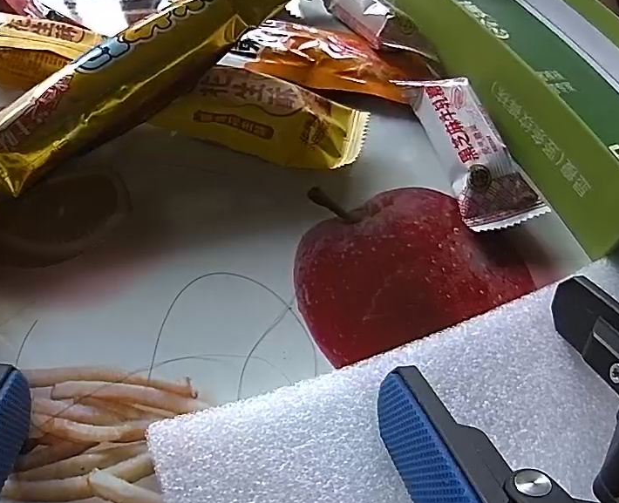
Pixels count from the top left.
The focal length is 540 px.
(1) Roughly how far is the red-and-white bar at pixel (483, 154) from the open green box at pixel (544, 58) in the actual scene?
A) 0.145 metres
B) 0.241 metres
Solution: A)
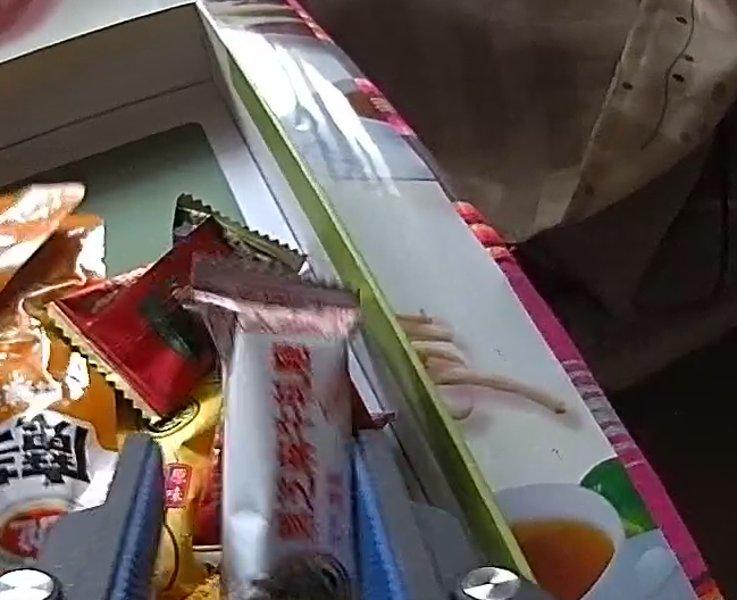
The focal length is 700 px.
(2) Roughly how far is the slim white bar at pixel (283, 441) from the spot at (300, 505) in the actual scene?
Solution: 0.011 metres
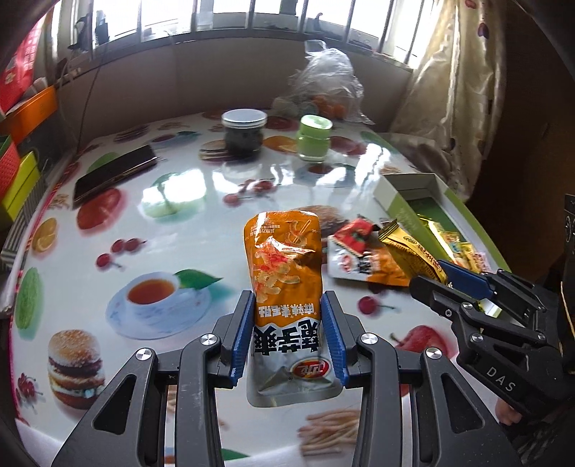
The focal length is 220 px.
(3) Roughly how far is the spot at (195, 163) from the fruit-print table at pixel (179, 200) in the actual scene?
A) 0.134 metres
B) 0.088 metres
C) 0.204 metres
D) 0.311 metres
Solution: B)
